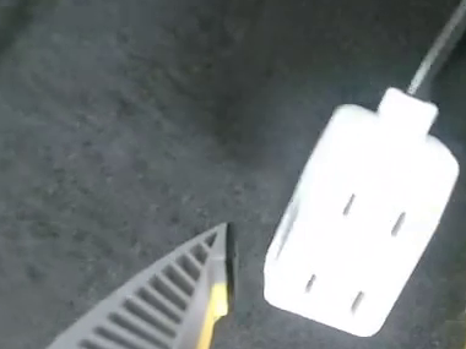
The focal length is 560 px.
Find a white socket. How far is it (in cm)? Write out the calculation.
Position in the image: (372, 195)
Endpoints: (315, 320), (415, 98)
Size in pixels = √((415 - 315)² + (320 - 98)²) = 243 px
Actual size ≈ 5.5 cm
Distance = focal length × actual size / size in pixels = 560 × 5.5 / 243 = 12.7 cm
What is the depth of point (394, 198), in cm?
12.0
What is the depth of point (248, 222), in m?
0.14
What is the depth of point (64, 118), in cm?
13.8
